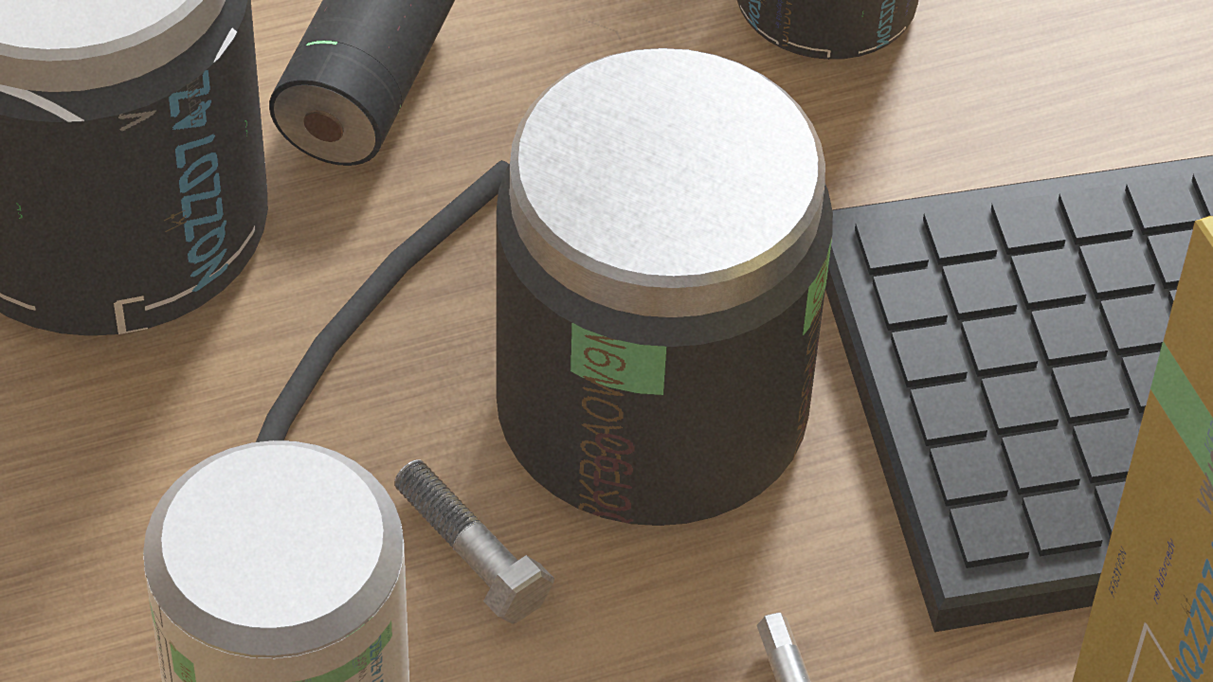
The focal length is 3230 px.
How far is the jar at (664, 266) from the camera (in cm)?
81.9
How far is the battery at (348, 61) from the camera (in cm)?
89.6
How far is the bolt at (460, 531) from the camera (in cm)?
84.5
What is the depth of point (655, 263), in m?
0.75
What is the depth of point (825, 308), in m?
0.87
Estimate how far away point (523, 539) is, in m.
0.82
